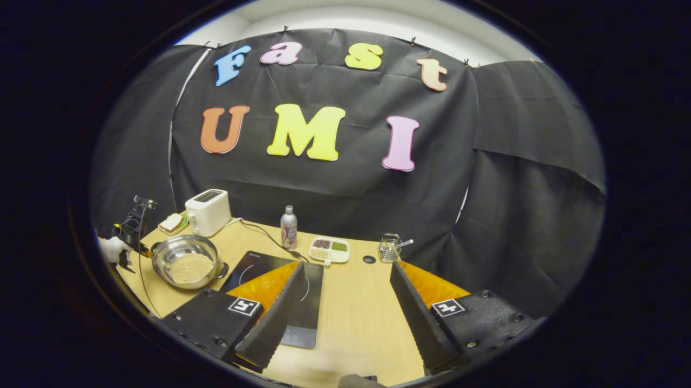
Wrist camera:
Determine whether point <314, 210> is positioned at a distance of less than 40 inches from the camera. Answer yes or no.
yes
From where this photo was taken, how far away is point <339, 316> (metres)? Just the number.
0.343
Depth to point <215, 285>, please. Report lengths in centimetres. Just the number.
31.5
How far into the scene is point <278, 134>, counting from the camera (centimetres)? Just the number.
67.4
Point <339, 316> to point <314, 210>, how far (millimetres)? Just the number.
527
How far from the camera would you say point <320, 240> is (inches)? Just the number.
27.8
